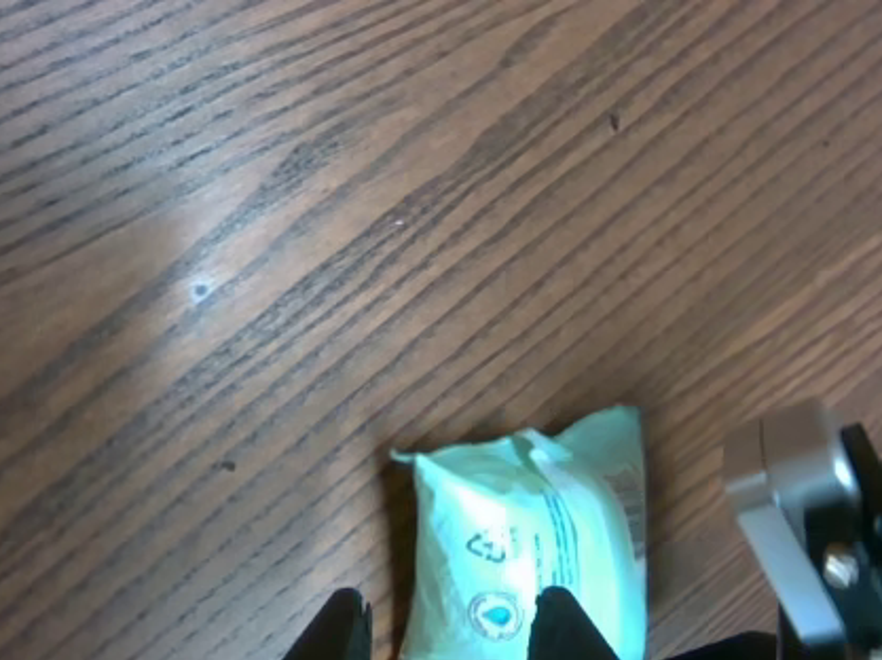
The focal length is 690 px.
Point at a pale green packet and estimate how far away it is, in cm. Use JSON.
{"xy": [529, 496], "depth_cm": 17.2}
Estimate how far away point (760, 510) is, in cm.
13.7
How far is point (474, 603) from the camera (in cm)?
16.8
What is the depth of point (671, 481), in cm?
23.3
